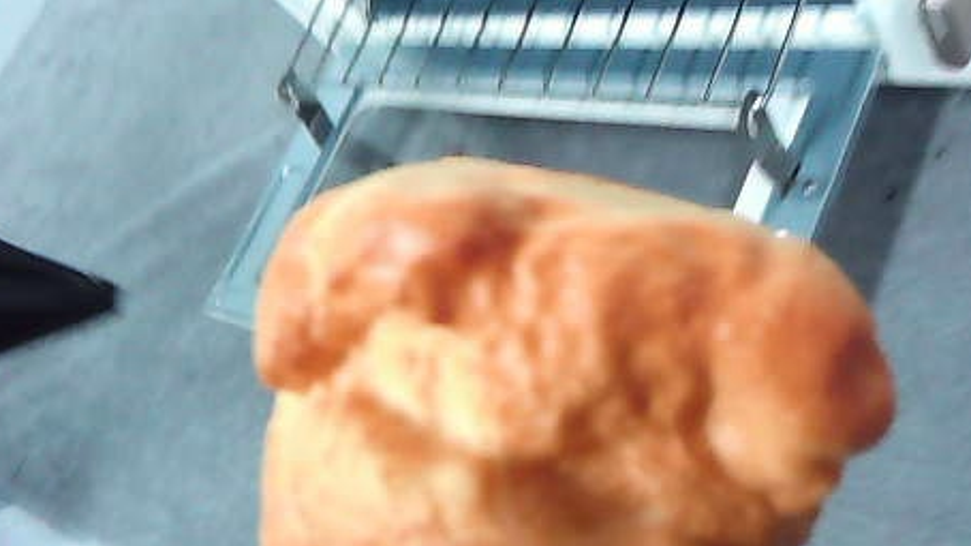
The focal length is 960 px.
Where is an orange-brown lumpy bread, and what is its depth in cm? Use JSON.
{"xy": [578, 399], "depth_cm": 7.0}
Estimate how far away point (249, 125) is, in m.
0.597
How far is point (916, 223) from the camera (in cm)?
34.9
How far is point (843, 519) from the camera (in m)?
0.320
